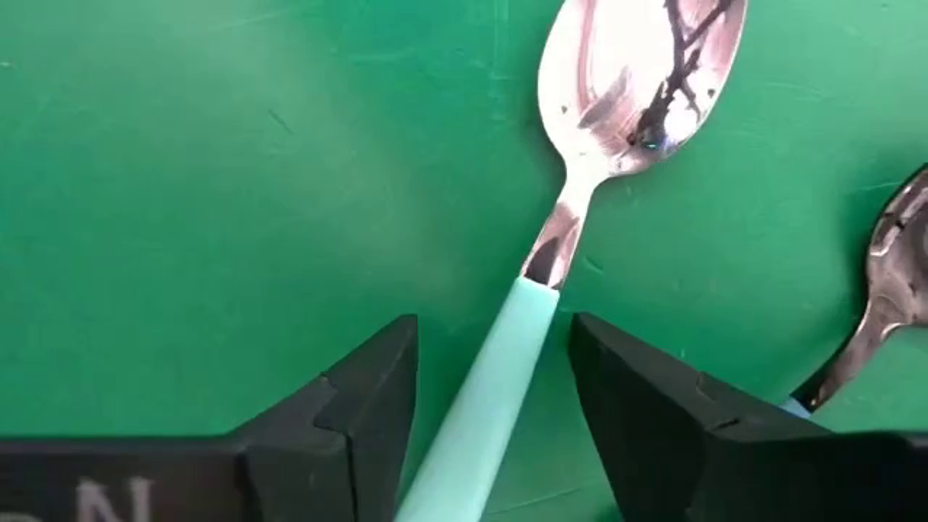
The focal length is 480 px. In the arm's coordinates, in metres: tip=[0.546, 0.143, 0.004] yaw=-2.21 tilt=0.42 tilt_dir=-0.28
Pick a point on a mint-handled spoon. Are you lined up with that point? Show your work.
Mint-handled spoon: pixel (511, 348)
Spot straight below the gripper: (507, 339)
Gap right in the image ≈ 0.001 m
Gap up in the image ≈ 0.000 m
Image right, in the arm's axes = (cos(yaw), sin(yaw)) = (cos(-2.21), sin(-2.21)) = (-0.597, -0.803)
Image up, in the arm's axes = (-sin(yaw), cos(yaw)) = (0.803, -0.597)
Move = gap right × image right + gap up × image up = 0.001 × (-0.597, -0.803) + 0.000 × (0.803, -0.597) = (-0.001, -0.001) m
Goal = tip + move = (0.546, 0.143) + (-0.001, -0.001) = (0.545, 0.142) m
Length of the move = √((-0.001)² + (-0.001)²) = 0.001 m
Lined up (within 0.02 m)? 0.001 < 0.02, so yes
